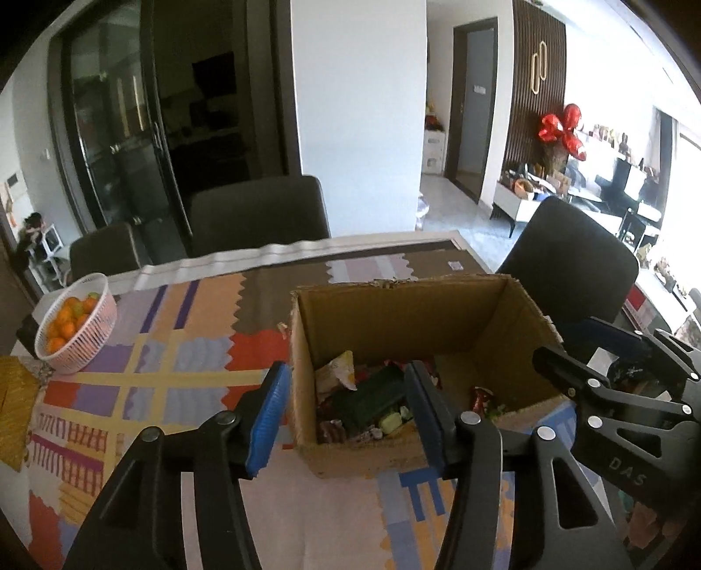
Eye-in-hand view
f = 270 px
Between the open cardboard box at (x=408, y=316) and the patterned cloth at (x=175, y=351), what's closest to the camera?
open cardboard box

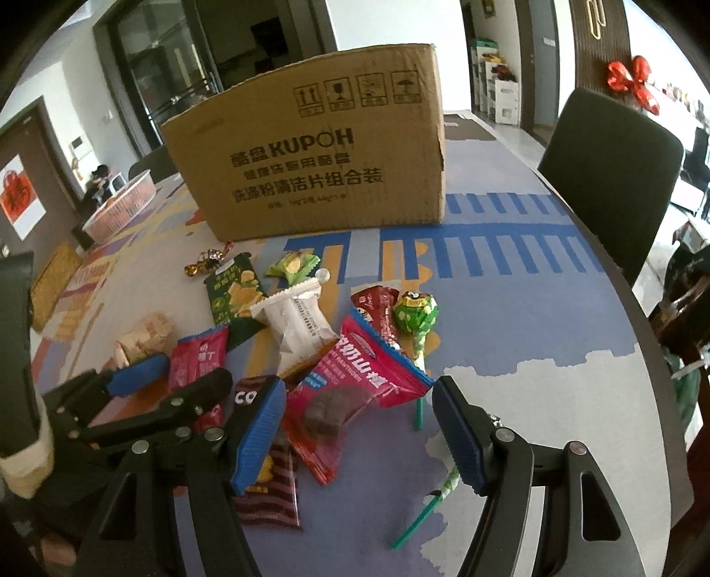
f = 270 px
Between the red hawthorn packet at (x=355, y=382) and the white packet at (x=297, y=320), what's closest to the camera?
red hawthorn packet

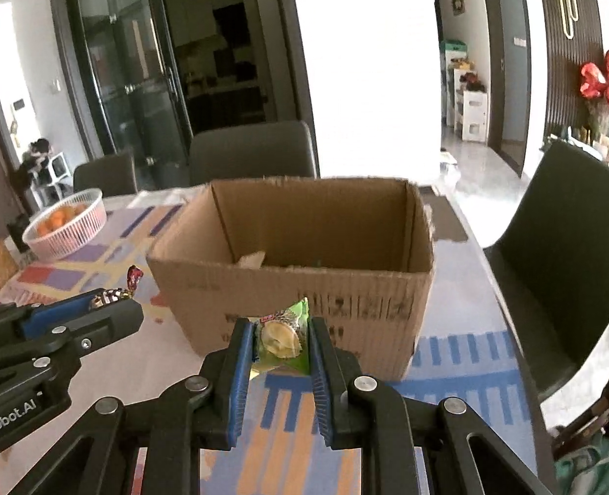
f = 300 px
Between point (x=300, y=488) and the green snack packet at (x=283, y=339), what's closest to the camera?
green snack packet at (x=283, y=339)

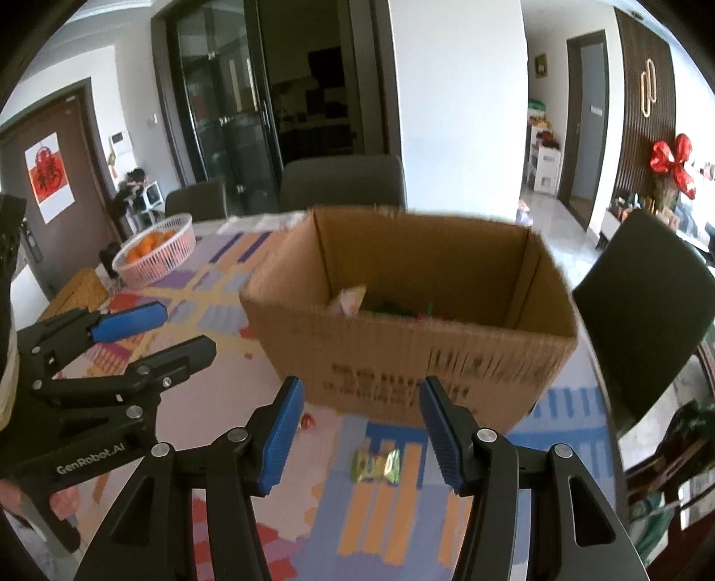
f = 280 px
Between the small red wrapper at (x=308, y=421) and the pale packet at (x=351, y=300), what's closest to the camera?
small red wrapper

